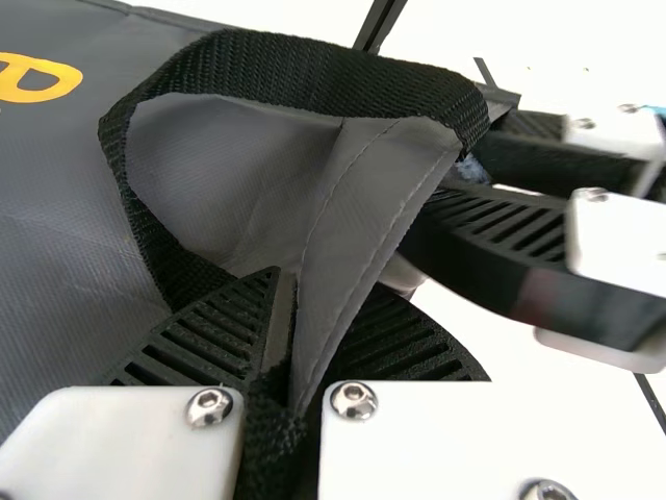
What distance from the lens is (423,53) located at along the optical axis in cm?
51.9

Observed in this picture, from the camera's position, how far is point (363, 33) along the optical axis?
0.455 m

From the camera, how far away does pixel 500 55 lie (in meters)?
0.574

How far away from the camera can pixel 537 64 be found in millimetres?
609

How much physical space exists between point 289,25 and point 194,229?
0.303 m

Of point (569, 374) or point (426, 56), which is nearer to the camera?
point (569, 374)

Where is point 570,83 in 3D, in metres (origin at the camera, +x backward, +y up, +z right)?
(-0.621, 0.247, 0.368)

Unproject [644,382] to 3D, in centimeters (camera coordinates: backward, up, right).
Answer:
(-44.5, -15.4, 34.5)

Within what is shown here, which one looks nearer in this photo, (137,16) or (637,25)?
(137,16)

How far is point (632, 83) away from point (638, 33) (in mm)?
75

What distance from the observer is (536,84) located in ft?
1.928

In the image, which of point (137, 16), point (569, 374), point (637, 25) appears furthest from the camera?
point (637, 25)

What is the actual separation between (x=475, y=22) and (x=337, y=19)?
189mm

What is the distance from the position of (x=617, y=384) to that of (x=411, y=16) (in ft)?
1.519

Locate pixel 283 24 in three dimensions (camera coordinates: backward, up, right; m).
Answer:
(-0.408, 0.221, -0.050)

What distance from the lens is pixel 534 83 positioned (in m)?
0.587

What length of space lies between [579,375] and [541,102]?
1.230ft

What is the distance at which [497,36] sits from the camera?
1.754 feet

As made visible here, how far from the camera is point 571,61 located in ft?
2.120

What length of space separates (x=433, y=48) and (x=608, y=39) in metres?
0.319

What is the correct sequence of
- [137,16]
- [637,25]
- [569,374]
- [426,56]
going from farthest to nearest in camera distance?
1. [637,25]
2. [426,56]
3. [569,374]
4. [137,16]

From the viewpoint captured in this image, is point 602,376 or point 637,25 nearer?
point 602,376

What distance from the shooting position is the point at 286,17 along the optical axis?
0.401m
